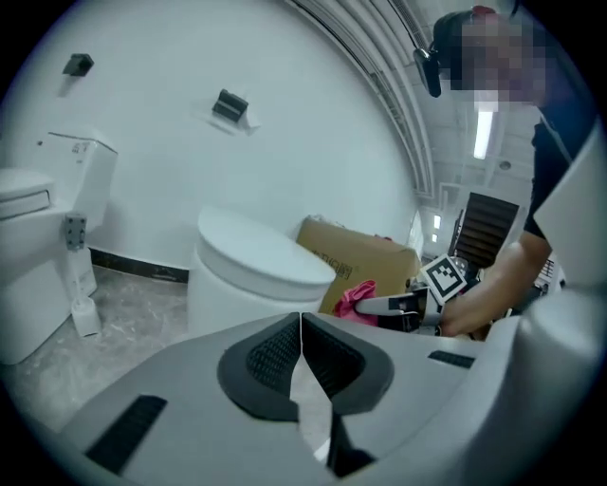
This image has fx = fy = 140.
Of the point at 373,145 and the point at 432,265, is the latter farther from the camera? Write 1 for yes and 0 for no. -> 0
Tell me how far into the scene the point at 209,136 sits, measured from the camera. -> roughly 58.9 centimeters
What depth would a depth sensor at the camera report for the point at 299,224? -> roughly 111.2 centimeters
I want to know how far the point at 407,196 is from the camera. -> roughly 250.2 centimeters
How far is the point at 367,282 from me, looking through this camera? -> roughly 24.1 centimeters
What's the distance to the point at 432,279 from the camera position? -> roughly 17.5 centimeters
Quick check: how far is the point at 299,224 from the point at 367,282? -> roughly 90.6 centimeters
